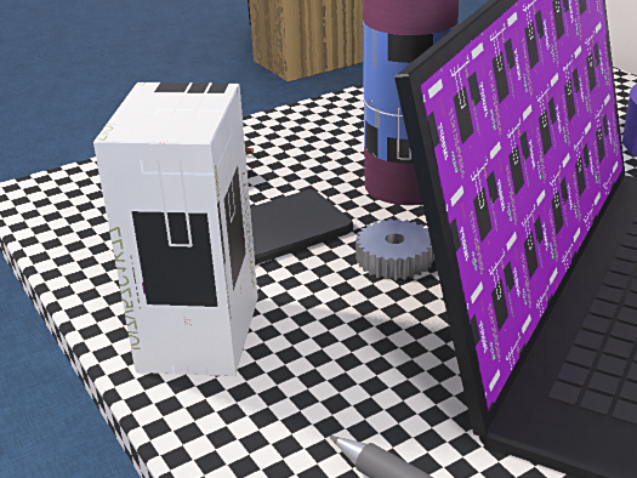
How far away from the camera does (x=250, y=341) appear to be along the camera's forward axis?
609mm

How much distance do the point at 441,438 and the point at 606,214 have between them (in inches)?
11.11

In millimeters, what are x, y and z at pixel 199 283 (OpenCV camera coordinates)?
(-72, 27, 541)

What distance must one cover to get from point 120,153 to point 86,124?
6.537 feet

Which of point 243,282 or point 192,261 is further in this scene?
point 243,282

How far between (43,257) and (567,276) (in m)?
0.401

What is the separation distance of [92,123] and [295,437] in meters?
2.020

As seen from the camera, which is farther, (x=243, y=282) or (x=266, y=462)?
(x=243, y=282)

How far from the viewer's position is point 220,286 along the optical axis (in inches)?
21.31

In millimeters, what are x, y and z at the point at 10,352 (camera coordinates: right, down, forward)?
(-541, 199, 1590)

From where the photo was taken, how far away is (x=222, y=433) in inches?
21.06

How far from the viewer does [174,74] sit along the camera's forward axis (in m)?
2.698

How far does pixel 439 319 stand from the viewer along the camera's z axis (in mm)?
622

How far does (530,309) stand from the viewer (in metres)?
0.569

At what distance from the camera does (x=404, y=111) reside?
0.432m

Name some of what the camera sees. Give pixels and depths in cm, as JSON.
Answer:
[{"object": "gear", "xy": [394, 249], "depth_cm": 66.7}, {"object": "laptop", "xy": [626, 279], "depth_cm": 63.2}]

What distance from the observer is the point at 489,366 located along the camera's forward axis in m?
0.511
